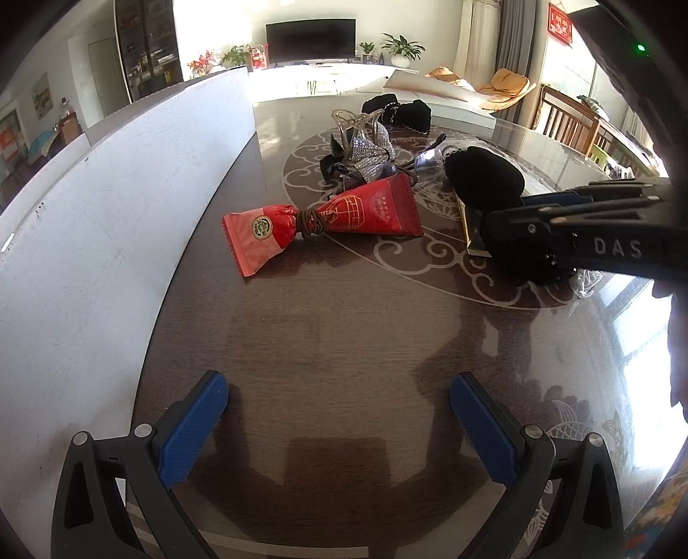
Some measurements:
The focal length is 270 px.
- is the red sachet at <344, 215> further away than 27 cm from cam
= No.
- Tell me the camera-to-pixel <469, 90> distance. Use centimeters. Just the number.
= 35.6
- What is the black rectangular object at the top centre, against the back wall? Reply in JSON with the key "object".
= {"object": "television"}
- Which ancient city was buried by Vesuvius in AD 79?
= Pompeii was buried by the eruption of Mount Vesuvius in AD 79.
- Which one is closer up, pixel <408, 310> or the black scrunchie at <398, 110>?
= pixel <408, 310>
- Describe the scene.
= A glossy dark brown table with a swirling pattern holds a red packet tied in the middle, a sparkly silver accessory and some fuzzy black items. A second gripper arm reaches in from the right, and a curved white panel runs along the left. Behind is a bright living room with a television, plants and a yellow-orange chair.
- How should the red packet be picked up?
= Grip it gently around its narrow tied middle so the wrapper doesn't tear.
